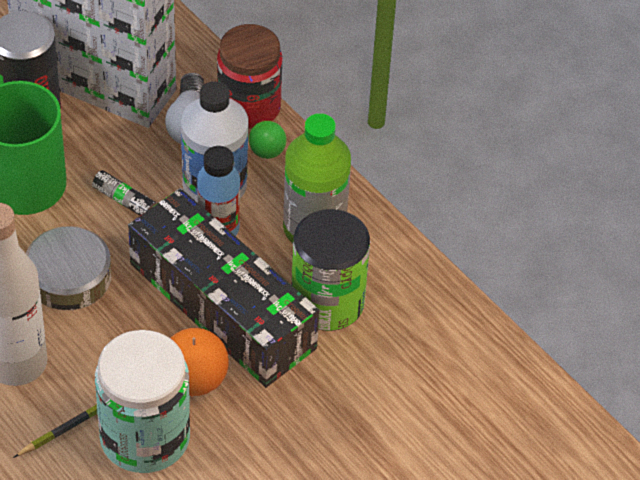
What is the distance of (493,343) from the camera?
2.160m

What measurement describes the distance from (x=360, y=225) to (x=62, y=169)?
33.1cm

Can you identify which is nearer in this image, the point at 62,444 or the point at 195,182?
the point at 62,444

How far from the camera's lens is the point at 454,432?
209.6 cm

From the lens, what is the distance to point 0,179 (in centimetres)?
219.5

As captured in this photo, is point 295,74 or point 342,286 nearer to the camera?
point 342,286

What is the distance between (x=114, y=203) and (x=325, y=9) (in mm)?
1417

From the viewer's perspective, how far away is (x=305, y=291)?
6.952ft

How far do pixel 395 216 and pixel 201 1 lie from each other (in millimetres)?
1431

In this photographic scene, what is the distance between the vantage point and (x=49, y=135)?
2.159 meters

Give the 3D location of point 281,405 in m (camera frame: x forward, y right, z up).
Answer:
(2.108, -0.037, -0.160)

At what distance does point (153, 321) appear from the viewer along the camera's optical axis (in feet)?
7.092

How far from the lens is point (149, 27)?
219.7 centimetres

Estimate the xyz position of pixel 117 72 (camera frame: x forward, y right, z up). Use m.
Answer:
(2.262, -0.210, 0.174)

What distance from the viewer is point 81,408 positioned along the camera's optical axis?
2.097 m

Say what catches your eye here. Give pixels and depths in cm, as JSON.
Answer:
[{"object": "jar", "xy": [252, 70], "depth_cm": 223.8}, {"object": "bottle", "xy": [213, 130], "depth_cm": 216.5}]

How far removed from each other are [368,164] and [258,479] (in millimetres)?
1403

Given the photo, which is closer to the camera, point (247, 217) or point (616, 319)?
point (247, 217)
